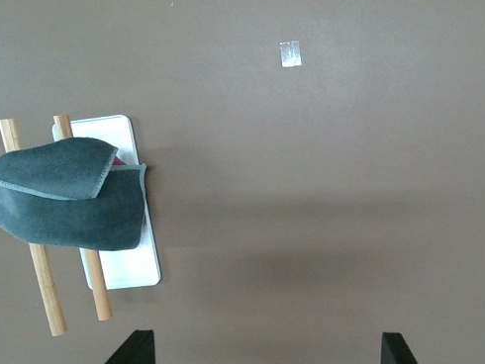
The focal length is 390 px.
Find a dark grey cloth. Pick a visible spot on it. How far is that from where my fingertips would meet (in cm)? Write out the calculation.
Where the fingertips would meet: pixel (270, 339), depth ≈ 16.4 cm
Dark grey cloth: pixel (64, 195), depth ≈ 40.4 cm
Ahead = object depth - fingertip depth = 40.4 - 16.4 = 24.0 cm
Right of the fingertips ≈ -23.3 cm
Down from the fingertips ≈ -6.1 cm
Total distance = √(ahead² + right² + down²) = √(24.0² + (-23.3)² + (-6.1)²) = 34.0 cm
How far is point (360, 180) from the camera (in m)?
0.516
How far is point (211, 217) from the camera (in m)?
0.534
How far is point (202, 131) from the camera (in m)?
0.513
